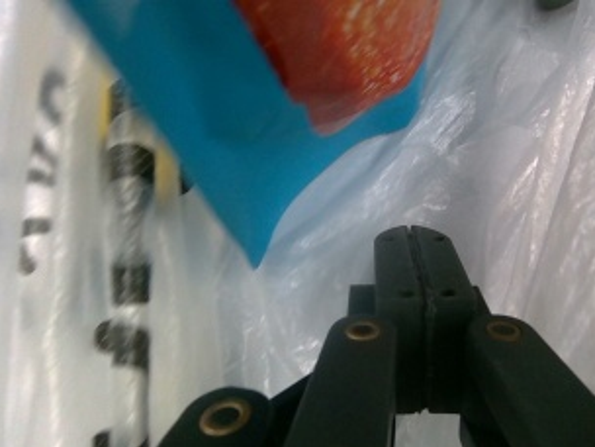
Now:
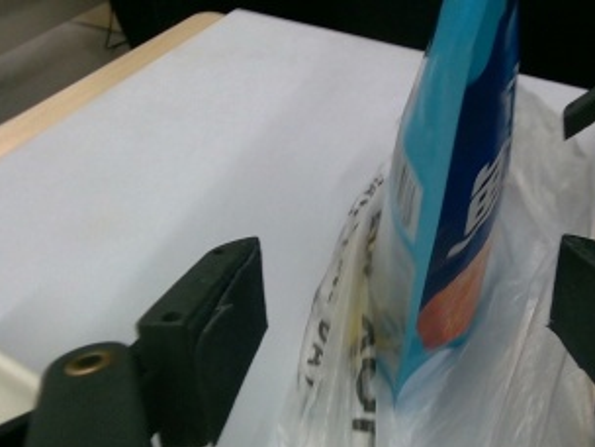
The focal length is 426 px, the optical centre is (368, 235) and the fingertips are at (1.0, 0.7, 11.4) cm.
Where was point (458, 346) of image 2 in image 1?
[400, 128]
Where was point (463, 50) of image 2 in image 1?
out of view
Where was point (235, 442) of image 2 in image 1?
out of view
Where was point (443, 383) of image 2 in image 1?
[382, 205]
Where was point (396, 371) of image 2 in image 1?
[235, 180]
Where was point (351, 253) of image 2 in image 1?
out of view
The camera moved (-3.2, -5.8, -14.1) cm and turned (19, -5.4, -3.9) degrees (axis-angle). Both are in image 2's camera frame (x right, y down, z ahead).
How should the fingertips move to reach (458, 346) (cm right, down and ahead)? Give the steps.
In image 1: (400, 128)
Lens distortion: small
With the camera's turn undone = (400, 128) rotated by (-19, 5.4, 3.9) degrees = (442, 275)
Disparity in y = 275 - 346 = -71 px
Pixels from centre = 275 - 235 = 40 px
Depth = (focal length * move down - pixels from centre * move ahead) / disparity = (426 * (-5.8) - 40 * (-14.1)) / (-71) = (-2470.8 - (-564)) / (-71) = -1906.8 / (-71) = 26.9 cm
Right of the camera = (x - centre x) * depth / focal length = (458 - 368) * 26.9 / 426 = 5.7 cm
Down from the camera = (y - centre y) * depth / focal length = (346 - 235) * 26.9 / 426 = 7.0 cm
From the fingertips = (right, down, depth) - fingertips = (5.7, 7.0, 26.9) - (1.0, 0.7, 11.4) = (4.7, 6.3, 15.5) cm
Between the fingers? no
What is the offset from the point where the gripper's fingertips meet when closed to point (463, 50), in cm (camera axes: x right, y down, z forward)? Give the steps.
In image 1: out of view, so can't triangulate
Estimated depth ≈ 11.4 cm
Right of the camera = (x - centre x) * depth / focal length = (463 - 368) * 11.4 / 426 = 2.5 cm
Down from the camera = (y - centre y) * depth / focal length = (50 - 235) * 11.4 / 426 = -5.0 cm
From the fingertips = (right, down, depth) - fingertips = (2.5, -5.0, 11.4) - (1.0, 0.7, 11.4) = (1.5, -5.7, 0.0) cm
Between the fingers? no
